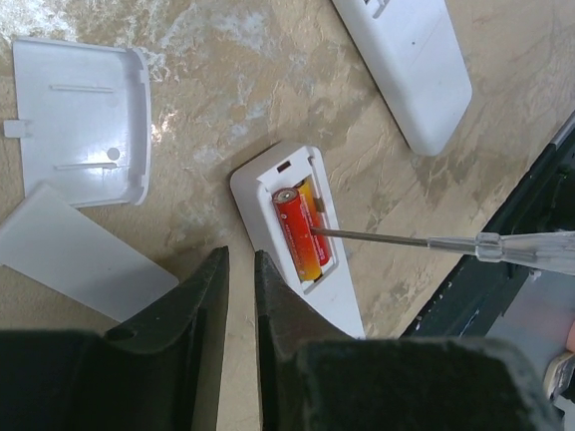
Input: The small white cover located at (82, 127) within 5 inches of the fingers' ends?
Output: Yes.
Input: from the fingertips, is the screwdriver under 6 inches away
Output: Yes.
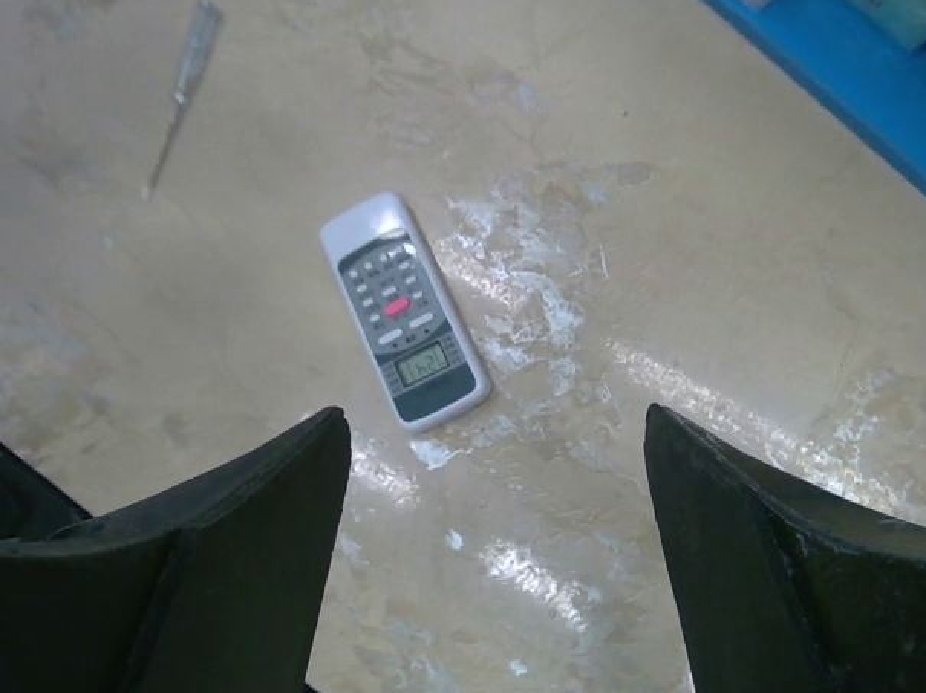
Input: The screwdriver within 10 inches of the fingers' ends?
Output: No.
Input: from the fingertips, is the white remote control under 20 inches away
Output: Yes.
